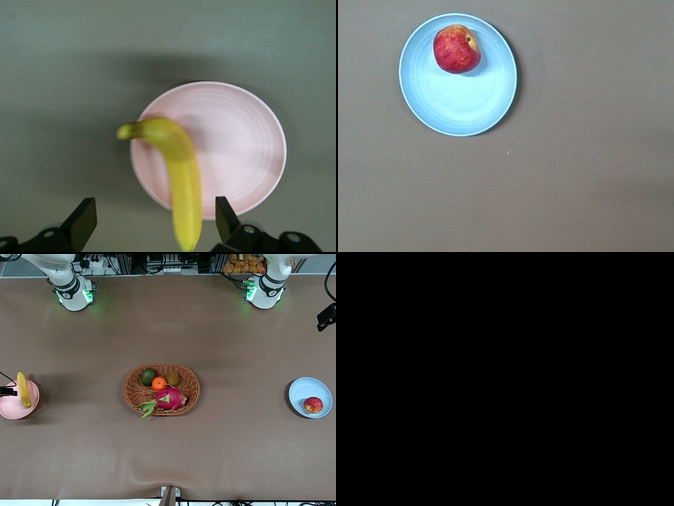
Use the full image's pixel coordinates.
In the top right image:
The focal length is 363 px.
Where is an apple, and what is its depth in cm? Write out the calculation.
Position in the image: (458, 49)
Edges: (448, 26), (463, 72)
Size in pixels = √((463 − 448)² + (72 − 26)²) = 48 px
Real size ≈ 6.7 cm
Distance = focal length × real size / size in pixels = 363 × 6.7 / 48 = 50.7 cm
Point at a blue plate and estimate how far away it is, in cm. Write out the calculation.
Position in the image: (459, 98)
Edges: (458, 13), (458, 136)
Size in pixels = 136 − 13 = 123 px
Real size ≈ 20.2 cm
Distance = focal length × real size / size in pixels = 363 × 20.2 / 123 = 59.6 cm
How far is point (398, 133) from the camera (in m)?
0.65
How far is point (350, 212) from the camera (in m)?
0.69
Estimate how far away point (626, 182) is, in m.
0.64
